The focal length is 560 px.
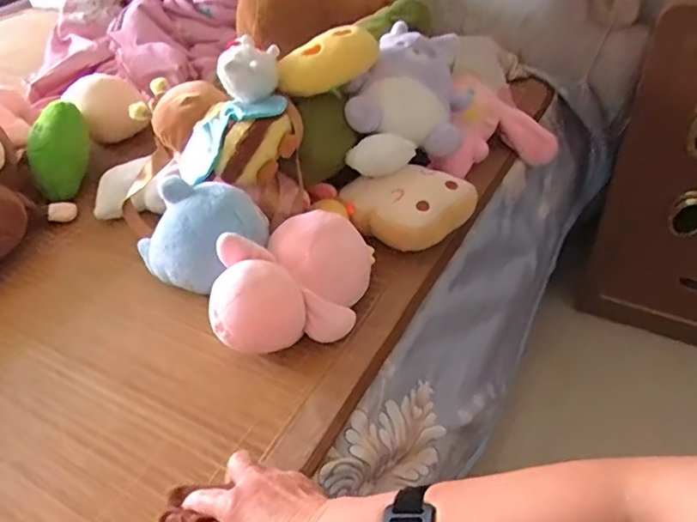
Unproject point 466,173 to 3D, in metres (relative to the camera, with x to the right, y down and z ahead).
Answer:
(0.194, -0.144, 0.919)

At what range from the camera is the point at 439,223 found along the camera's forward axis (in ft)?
2.50

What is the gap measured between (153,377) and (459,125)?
59.7 centimetres

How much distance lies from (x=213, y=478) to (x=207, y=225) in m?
0.30

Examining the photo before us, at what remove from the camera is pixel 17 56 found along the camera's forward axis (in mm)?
1497

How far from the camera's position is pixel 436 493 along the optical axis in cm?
38.3

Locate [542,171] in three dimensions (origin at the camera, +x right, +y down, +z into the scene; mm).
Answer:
(350, -161, 1004)

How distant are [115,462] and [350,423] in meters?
0.25

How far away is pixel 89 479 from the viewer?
0.58 meters

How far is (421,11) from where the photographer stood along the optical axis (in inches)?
37.83

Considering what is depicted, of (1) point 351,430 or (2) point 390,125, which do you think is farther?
(2) point 390,125

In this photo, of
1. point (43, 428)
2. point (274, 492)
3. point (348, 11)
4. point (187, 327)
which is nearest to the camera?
point (274, 492)

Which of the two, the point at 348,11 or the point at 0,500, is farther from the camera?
the point at 348,11

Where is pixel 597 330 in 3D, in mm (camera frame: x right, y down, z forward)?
(604, 167, 1352)

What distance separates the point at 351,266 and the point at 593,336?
2.952 feet

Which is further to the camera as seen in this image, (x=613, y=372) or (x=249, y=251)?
(x=613, y=372)

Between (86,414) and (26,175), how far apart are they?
0.51m

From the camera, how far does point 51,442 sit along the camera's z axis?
0.61m

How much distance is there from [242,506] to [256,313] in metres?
0.24

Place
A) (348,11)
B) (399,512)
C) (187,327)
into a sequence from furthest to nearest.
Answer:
(348,11), (187,327), (399,512)

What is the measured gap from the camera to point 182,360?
2.254 ft

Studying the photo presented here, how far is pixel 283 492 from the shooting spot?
0.44 m

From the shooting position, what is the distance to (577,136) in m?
1.20
